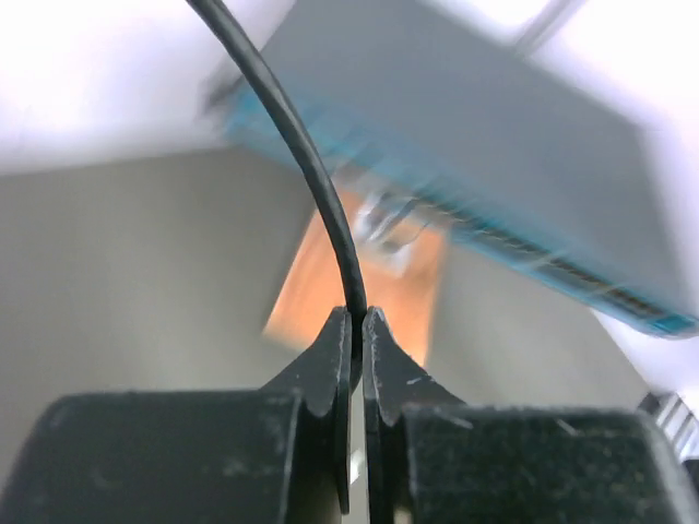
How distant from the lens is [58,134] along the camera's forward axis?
49.8cm

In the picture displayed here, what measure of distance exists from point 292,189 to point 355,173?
1.287 ft

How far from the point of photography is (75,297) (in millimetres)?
473

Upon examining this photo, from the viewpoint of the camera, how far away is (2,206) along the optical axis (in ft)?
1.613

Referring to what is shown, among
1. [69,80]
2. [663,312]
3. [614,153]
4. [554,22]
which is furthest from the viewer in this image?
[554,22]

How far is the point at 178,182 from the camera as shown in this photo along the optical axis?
0.615 metres

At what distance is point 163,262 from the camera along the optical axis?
54.0 centimetres

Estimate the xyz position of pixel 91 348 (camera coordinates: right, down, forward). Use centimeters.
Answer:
(-28.2, 9.2, 45.2)

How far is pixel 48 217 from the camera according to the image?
50.8cm

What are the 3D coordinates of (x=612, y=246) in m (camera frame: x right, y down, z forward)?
(0.254, -0.016, 0.418)

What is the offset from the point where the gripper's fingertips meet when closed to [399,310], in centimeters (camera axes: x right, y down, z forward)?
(6.6, 5.4, 50.4)

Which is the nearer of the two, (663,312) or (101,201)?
(663,312)

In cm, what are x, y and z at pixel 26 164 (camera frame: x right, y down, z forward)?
(-39.6, -11.9, 50.8)

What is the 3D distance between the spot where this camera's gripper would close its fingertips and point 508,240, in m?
0.251

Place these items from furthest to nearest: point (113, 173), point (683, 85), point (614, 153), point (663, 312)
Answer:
point (683, 85) > point (113, 173) > point (614, 153) > point (663, 312)

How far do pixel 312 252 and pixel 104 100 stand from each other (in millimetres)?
324

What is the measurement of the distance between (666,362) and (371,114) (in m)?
0.809

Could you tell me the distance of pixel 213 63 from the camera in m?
0.532

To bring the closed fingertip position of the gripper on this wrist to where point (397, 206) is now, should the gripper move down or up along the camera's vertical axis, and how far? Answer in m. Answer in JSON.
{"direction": "up", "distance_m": 0.064}

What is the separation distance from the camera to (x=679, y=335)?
38.7 cm

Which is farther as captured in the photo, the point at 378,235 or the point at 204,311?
the point at 378,235

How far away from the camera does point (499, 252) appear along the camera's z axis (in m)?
0.369

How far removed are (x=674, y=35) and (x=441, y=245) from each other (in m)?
0.498

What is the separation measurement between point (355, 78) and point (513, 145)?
0.179 m

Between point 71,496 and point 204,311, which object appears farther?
point 204,311

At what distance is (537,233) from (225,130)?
278 mm

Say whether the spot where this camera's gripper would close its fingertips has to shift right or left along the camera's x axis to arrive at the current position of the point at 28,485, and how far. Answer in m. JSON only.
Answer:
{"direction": "left", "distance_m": 0.024}
